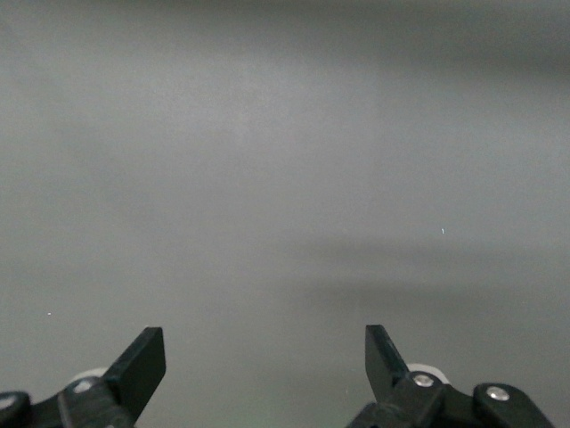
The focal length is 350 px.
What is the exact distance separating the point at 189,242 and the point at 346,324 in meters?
0.311

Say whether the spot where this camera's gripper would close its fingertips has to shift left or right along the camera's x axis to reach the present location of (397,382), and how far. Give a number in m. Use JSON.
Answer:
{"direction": "right", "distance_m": 0.046}

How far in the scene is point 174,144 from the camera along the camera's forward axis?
0.572m

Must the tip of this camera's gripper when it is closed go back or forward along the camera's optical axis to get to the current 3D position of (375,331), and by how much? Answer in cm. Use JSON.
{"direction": "back", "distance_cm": 2.1}

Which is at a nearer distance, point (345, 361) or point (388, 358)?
point (388, 358)

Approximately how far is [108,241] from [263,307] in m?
0.298

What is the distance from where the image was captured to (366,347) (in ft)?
0.514

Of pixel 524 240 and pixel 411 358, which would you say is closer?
pixel 524 240

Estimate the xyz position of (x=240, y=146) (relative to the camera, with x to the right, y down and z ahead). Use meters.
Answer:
(-0.077, -0.117, 0.566)

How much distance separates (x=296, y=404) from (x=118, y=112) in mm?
605

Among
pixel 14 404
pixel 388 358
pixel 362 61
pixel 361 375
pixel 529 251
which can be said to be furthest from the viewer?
pixel 361 375

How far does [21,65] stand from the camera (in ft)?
1.850

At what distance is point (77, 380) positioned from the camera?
10.6cm

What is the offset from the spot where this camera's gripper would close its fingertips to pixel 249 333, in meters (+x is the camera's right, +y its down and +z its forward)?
(-0.058, 0.145, 0.457)

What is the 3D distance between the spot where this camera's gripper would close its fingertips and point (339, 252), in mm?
433

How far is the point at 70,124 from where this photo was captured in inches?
22.67

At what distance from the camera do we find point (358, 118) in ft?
1.797

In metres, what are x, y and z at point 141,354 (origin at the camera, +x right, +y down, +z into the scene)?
(-0.054, 0.051, 0.127)

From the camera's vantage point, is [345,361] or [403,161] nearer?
[403,161]

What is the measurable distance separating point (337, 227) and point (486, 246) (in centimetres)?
25.0

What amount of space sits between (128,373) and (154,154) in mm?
514

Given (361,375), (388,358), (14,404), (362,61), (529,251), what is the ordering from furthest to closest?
(361,375), (529,251), (362,61), (388,358), (14,404)

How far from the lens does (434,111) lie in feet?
1.769

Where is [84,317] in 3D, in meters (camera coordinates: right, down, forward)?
(-0.378, 0.186, 0.635)

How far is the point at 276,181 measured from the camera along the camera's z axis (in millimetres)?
572

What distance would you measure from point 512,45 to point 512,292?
1.293ft

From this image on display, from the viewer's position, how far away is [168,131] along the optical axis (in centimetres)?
56.9
